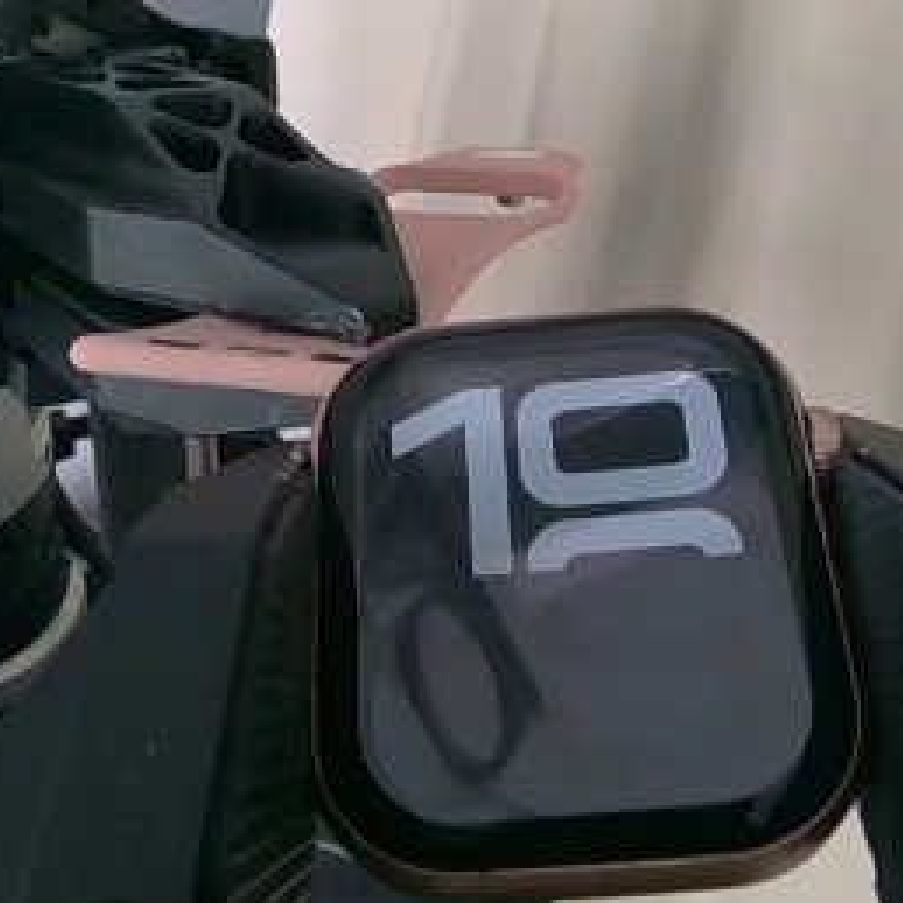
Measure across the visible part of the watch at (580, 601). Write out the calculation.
Actual size ≈ 3.9 cm
Edge pixels: (564, 317), (598, 894)
Apparent size = √((598 − 564)² + (894 − 317)²) = 578 px
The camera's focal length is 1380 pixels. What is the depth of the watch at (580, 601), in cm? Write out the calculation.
Distance = focal length × actual size ÷ apparent size = 1380 × 3.9 ÷ 578 = 9.3 cm
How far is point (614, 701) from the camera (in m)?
0.09
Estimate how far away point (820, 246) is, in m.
0.23
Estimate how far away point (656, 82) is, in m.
0.29
